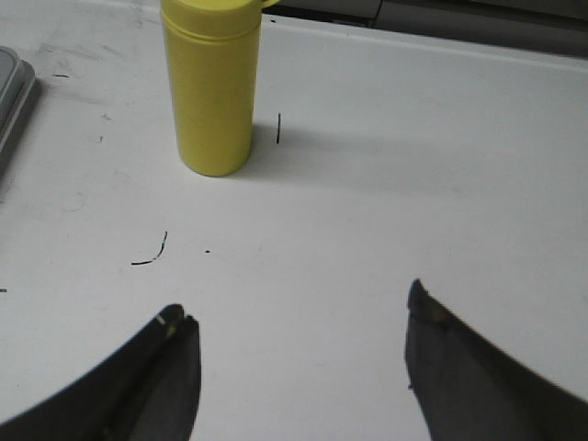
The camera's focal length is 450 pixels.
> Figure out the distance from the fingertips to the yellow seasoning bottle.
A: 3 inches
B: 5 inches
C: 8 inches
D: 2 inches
C
